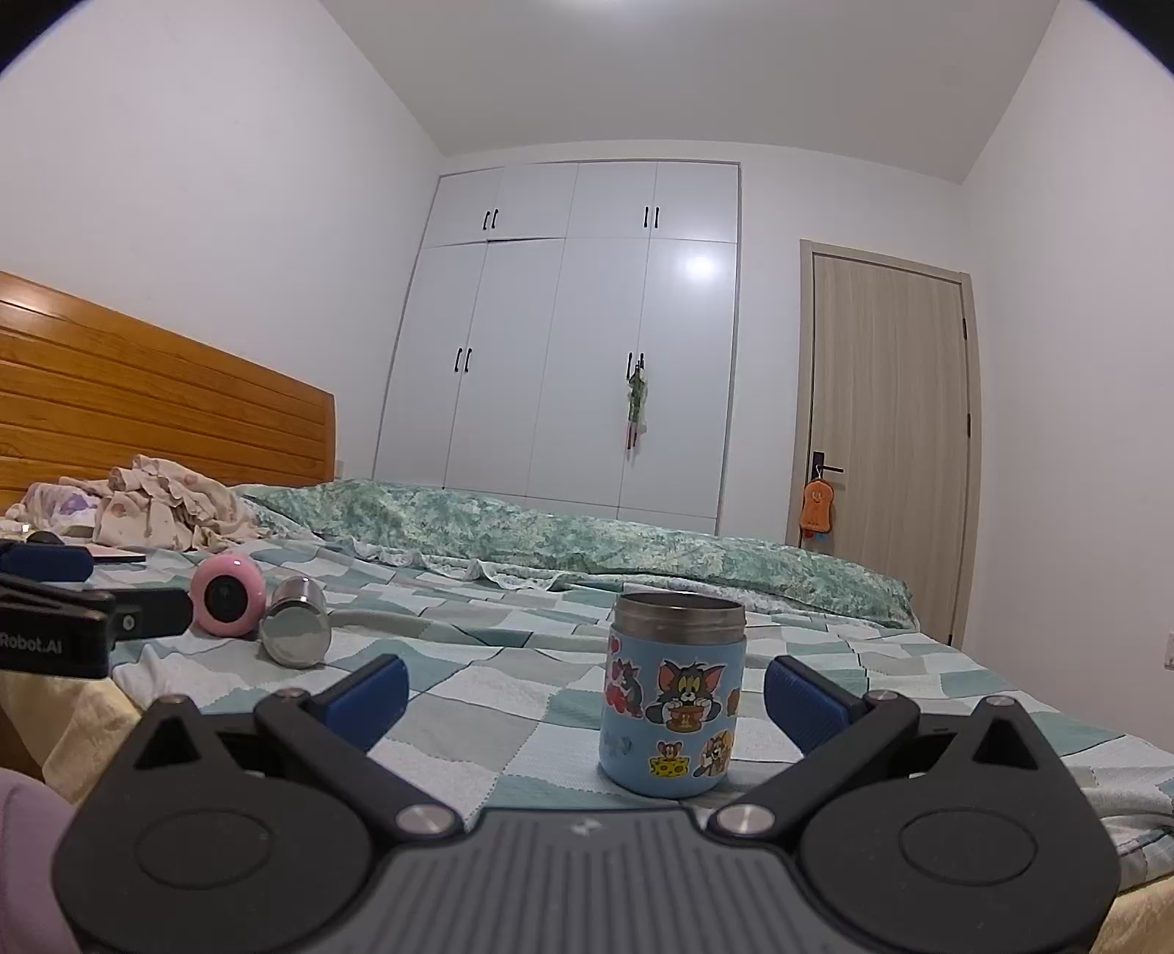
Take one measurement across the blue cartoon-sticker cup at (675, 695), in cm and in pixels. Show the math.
Actual span: about 7.7 cm
Opposite edges: (603, 687), (739, 703)
Span in the image = sqrt((739 - 603)^2 + (703 - 687)^2) = 137 px
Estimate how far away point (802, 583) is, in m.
1.086
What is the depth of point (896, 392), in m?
2.118
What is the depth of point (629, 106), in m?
2.172
